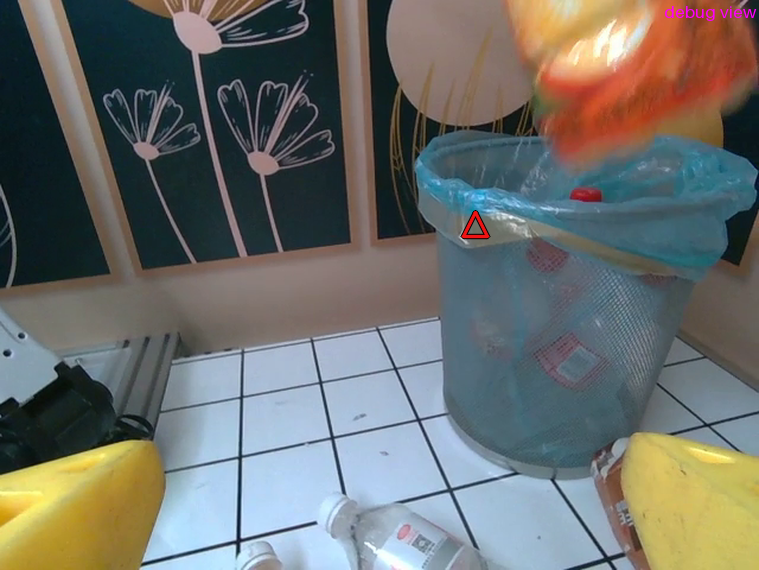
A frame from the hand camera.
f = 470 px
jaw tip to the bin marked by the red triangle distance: 28.0 cm.
